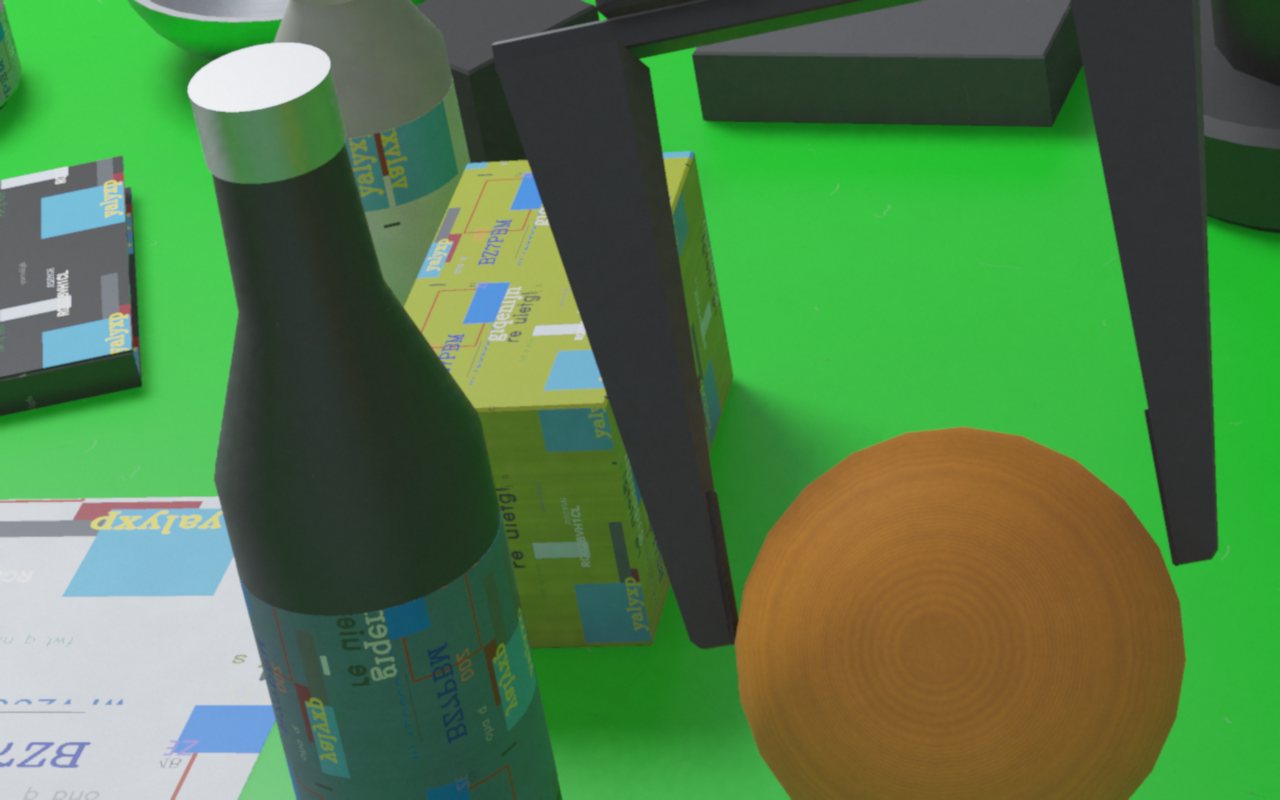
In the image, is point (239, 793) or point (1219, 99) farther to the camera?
point (1219, 99)

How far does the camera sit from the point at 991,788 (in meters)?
0.644

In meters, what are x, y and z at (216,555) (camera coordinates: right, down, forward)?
(-0.118, 0.043, 1.097)

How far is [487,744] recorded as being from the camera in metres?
0.879

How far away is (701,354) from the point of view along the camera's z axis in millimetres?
1093

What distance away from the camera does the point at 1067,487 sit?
2.155 feet

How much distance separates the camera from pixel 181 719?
3.384ft

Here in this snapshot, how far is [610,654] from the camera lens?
1.025 m

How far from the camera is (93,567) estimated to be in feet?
3.614

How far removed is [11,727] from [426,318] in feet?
0.505

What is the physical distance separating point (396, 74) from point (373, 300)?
0.307m

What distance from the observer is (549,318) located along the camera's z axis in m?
1.028

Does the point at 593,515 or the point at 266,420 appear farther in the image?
the point at 593,515

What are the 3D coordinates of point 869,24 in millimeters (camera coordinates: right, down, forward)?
(73, -120, 1254)

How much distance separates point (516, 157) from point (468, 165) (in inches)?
4.93

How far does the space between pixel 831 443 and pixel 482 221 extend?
0.378 ft

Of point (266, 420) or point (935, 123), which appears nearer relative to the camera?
point (266, 420)

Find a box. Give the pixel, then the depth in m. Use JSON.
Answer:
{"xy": [901, 67], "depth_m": 1.235}
